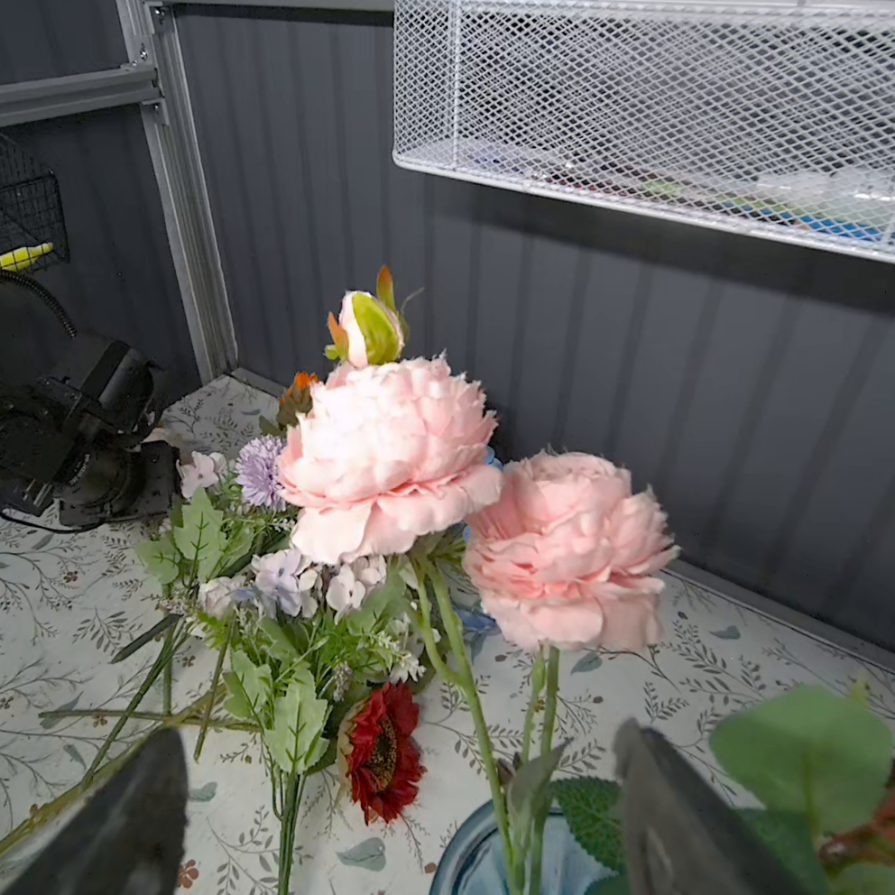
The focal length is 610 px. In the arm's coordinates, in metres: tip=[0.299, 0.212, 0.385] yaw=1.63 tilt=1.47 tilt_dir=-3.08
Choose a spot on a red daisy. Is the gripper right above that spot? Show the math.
Red daisy: pixel (382, 758)
Spot straight below the gripper: below the image
Error right in the image ≈ -0.015 m
Error up in the image ≈ 0.190 m
Image right, in the arm's axes = (cos(yaw), sin(yaw)) = (cos(1.63), sin(1.63)) = (-0.059, 0.998)
Image up, in the arm's axes = (-sin(yaw), cos(yaw)) = (-0.998, -0.059)
Move = error right × image right + error up × image up = -0.015 × (-0.059, 0.998) + 0.190 × (-0.998, -0.059) = (-0.189, -0.026) m
New position = tip + move = (0.299, 0.212) + (-0.189, -0.026) = (0.110, 0.186) m
Length of the move = √((-0.189)² + (-0.026)²) = 0.191 m
Lined up (within 0.02 m)? 0.191 ≥ 0.02, so no
